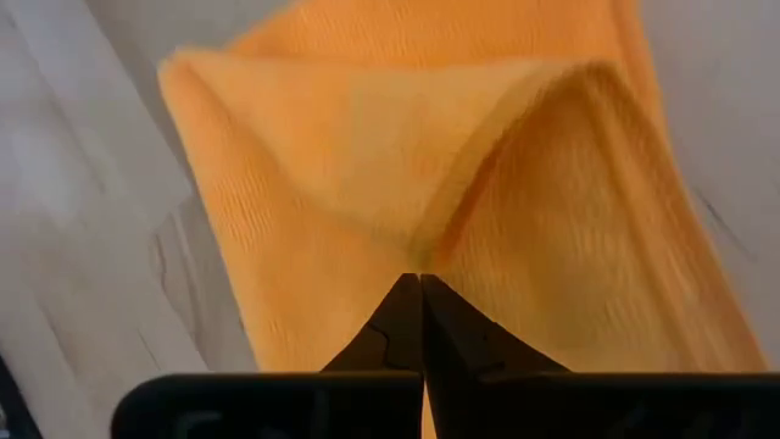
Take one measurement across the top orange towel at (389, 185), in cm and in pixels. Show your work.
Physical span ≈ 16.1 cm
Edges: (199, 185), (680, 185)
Apparent span = 680 − 199 = 481 px
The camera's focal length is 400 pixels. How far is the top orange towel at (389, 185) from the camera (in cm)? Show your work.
Depth = focal length × physical span ÷ apparent span = 400 × 16.1 ÷ 481 = 13.4 cm
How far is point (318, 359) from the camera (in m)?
0.149
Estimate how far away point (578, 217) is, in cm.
11.9
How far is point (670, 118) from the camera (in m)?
0.113
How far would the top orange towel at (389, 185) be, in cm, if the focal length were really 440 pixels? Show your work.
Depth = focal length × physical span ÷ apparent span = 440 × 16.1 ÷ 481 = 14.7 cm
